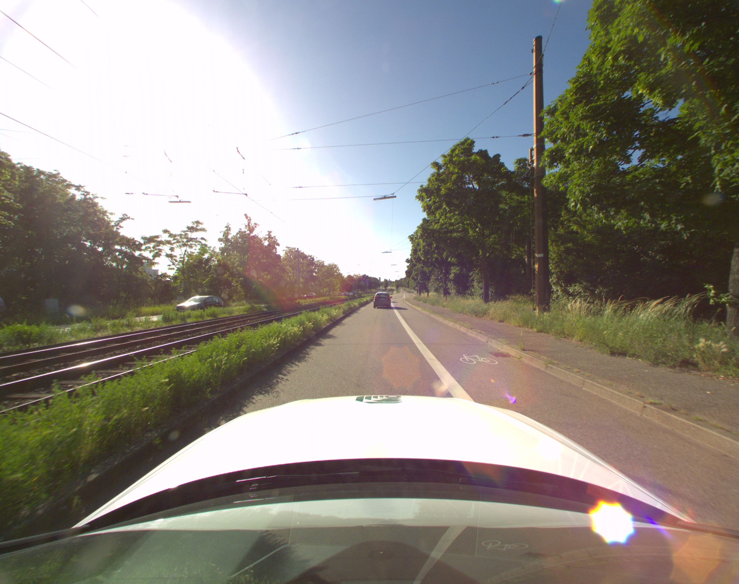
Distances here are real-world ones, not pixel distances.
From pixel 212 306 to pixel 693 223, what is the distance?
20.1 meters

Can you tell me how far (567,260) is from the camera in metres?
15.3

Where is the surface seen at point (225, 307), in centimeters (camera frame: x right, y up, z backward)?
(-1040, -120, -1934)

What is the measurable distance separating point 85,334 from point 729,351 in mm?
16626

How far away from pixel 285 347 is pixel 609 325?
25.6 ft

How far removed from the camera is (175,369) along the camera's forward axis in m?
3.32

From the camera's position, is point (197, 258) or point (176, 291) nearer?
point (176, 291)

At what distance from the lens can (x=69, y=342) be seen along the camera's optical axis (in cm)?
871

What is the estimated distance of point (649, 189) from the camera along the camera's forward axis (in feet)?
15.8

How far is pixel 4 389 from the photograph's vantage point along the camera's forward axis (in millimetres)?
4419

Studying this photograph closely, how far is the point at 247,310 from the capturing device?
2129cm

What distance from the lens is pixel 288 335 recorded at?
24.0 feet

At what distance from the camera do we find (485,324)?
37.5ft

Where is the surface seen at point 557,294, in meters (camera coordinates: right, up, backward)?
(11.49, -0.27, -17.34)

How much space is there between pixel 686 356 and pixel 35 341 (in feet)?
52.7

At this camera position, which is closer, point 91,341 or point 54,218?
point 91,341

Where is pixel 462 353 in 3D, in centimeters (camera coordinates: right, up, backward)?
(216, -155, -685)

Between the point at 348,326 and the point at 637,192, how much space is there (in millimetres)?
9981

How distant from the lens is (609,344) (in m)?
6.23

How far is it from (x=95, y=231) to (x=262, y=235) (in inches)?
671

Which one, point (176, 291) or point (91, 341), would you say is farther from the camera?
point (176, 291)

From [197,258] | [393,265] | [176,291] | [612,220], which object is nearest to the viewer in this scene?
[612,220]

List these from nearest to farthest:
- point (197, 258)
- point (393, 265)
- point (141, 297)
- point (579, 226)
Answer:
point (579, 226)
point (141, 297)
point (197, 258)
point (393, 265)
